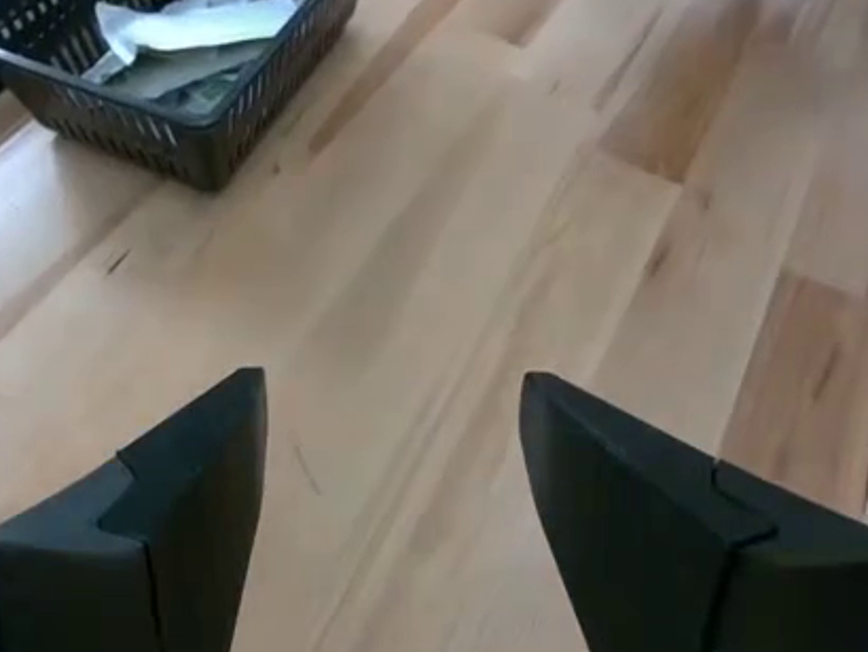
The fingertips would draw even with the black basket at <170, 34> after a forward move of 19.7 centimeters.
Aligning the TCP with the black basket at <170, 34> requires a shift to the left.
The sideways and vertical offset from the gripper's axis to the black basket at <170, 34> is 8.0 centimeters left and 5.9 centimeters up.
